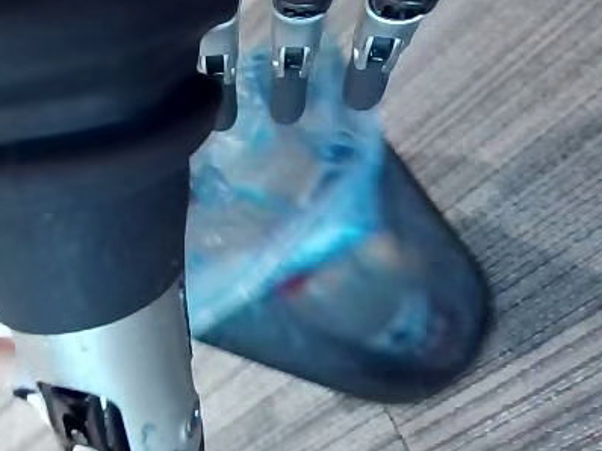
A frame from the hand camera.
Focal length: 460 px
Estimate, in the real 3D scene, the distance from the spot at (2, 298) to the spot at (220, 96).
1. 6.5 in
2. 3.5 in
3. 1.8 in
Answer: 3
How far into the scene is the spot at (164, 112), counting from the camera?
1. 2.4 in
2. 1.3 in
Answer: 1
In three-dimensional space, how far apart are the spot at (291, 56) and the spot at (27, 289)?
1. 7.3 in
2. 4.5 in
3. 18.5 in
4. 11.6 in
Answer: 2
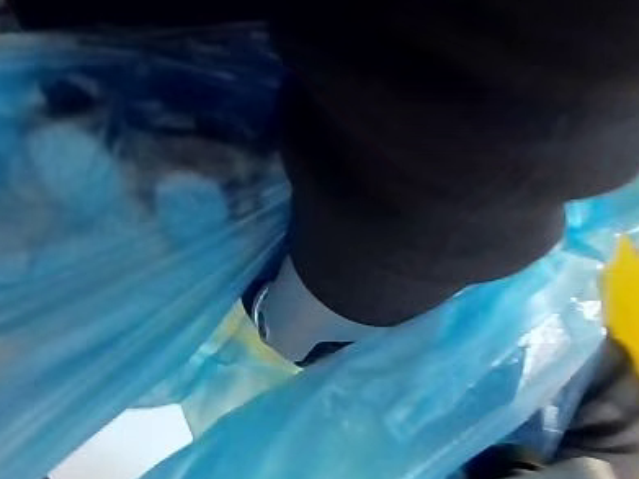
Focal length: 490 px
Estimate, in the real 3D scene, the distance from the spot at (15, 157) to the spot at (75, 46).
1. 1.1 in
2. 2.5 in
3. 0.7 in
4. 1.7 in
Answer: 1
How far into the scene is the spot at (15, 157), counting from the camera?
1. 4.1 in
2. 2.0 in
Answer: 1
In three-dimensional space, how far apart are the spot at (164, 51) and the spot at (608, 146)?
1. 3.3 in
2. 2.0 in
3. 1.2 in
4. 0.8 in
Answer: 1
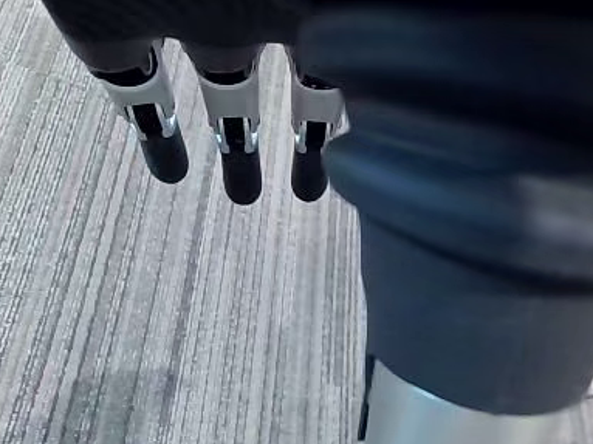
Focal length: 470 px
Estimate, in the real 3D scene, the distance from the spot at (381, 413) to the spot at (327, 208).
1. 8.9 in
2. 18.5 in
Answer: 2
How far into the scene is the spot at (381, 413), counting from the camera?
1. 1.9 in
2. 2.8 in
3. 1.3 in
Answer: 2
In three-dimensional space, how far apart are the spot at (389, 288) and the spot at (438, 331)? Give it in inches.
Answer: 0.3 in
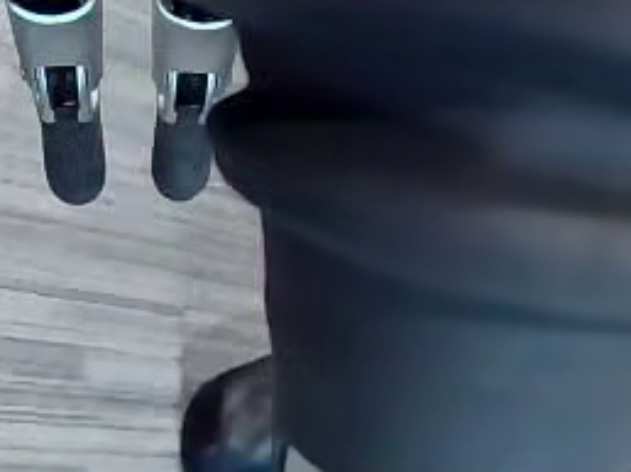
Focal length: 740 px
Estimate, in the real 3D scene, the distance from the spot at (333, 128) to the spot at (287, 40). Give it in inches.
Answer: 0.3 in
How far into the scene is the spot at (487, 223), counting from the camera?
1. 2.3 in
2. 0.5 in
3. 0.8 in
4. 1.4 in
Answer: 1
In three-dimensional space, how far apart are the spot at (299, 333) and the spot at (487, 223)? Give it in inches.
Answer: 0.9 in
